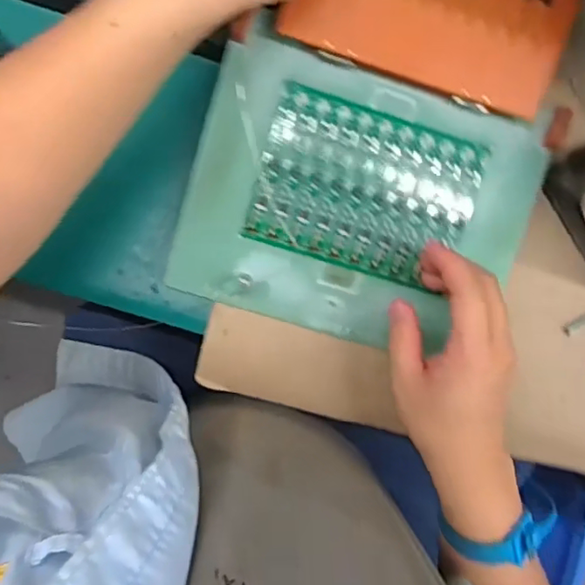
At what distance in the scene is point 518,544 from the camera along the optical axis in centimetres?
39.5

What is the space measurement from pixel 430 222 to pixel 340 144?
93mm

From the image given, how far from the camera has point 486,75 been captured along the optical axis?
41.3 centimetres

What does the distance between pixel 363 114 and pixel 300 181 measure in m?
0.07

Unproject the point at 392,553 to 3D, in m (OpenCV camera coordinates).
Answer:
(0.064, 0.166, 0.362)

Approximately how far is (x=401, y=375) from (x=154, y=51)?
25.8cm

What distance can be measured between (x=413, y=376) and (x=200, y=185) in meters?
0.21

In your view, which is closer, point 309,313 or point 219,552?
point 219,552

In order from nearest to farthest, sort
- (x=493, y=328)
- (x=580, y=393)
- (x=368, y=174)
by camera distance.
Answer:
(x=493, y=328), (x=368, y=174), (x=580, y=393)

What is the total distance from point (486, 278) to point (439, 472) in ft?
0.46

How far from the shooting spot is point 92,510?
10.37 inches

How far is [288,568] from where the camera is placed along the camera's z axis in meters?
0.30

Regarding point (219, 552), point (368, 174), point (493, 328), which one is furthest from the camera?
point (368, 174)

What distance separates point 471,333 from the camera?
0.37 metres

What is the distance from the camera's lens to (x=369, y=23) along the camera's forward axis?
408mm

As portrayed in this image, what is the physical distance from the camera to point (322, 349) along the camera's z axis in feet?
1.49

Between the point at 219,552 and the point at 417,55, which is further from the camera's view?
the point at 417,55

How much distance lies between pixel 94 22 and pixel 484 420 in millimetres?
333

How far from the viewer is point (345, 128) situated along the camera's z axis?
432 millimetres

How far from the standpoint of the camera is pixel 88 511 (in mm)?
263

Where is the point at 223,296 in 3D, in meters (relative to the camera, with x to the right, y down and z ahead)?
(-0.053, 0.003, 0.441)

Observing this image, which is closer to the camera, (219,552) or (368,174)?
(219,552)

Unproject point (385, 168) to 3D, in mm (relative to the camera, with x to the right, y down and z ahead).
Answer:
(71, -95, 437)
